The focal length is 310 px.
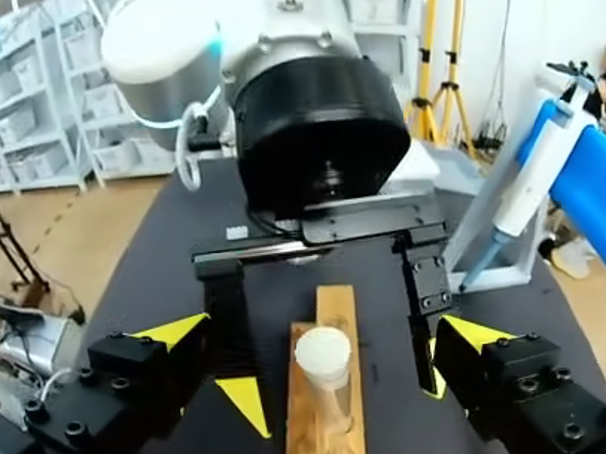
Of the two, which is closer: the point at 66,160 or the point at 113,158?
the point at 113,158

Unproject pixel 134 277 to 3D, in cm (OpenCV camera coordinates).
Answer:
(-26.4, 8.2, 43.9)

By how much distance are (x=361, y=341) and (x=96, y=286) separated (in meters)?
1.595

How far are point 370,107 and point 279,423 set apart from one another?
0.304 meters

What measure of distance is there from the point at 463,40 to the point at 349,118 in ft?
8.058

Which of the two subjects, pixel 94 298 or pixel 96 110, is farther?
pixel 96 110

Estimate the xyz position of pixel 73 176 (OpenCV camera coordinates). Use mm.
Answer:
(-1974, -394, 2141)

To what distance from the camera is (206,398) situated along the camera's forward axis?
298 millimetres

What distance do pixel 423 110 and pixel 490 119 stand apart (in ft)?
3.629

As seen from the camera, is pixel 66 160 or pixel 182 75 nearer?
pixel 182 75

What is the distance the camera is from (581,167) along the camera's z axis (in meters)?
0.164

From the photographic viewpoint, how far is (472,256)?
422 millimetres

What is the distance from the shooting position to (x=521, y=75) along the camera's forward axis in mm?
1892

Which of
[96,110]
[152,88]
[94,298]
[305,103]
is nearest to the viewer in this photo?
[305,103]

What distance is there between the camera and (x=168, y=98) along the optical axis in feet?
0.781

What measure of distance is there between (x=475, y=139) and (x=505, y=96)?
473mm

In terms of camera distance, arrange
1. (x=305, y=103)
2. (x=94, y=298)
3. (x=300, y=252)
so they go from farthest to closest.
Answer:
(x=94, y=298) > (x=300, y=252) > (x=305, y=103)

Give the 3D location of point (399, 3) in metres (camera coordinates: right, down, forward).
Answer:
(0.601, -1.436, 1.580)

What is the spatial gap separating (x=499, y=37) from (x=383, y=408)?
259.2cm

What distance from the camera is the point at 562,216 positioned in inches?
52.33

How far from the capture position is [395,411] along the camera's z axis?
10.73 inches

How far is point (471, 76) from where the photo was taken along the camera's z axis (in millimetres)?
1975

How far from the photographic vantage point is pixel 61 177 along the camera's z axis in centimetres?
214.7
